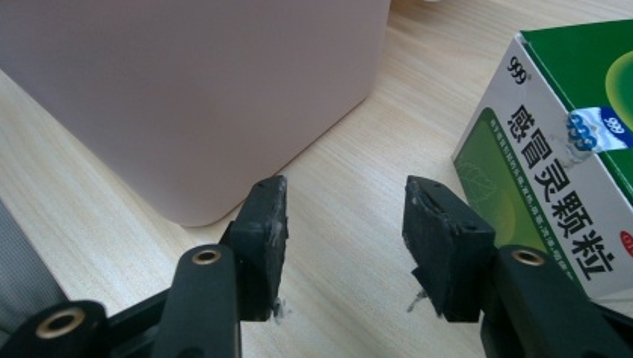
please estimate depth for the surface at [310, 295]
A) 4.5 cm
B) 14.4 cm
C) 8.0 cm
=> B)
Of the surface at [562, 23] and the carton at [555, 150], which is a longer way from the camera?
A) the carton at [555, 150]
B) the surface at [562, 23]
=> B)
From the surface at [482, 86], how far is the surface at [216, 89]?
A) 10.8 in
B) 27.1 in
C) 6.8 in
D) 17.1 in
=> C)
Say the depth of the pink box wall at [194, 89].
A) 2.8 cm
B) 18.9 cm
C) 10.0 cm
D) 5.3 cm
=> C)
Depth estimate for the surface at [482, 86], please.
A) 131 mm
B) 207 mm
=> B)
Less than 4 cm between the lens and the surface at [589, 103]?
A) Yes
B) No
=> B)
